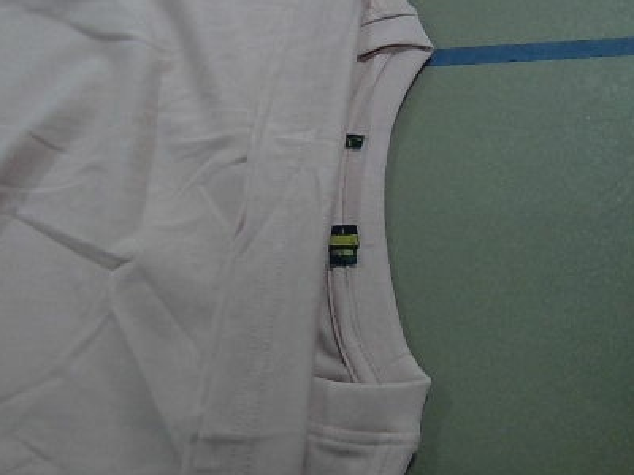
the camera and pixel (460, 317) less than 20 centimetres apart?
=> no
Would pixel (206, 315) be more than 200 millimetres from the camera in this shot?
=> yes
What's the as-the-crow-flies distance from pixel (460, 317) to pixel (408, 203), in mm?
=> Straight line: 53 millimetres.
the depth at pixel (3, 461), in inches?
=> Around 10.7 inches.
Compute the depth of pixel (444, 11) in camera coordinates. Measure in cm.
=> 34.1 centimetres.
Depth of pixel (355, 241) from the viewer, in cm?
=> Pixel (355, 241) sits about 29.3 centimetres away.
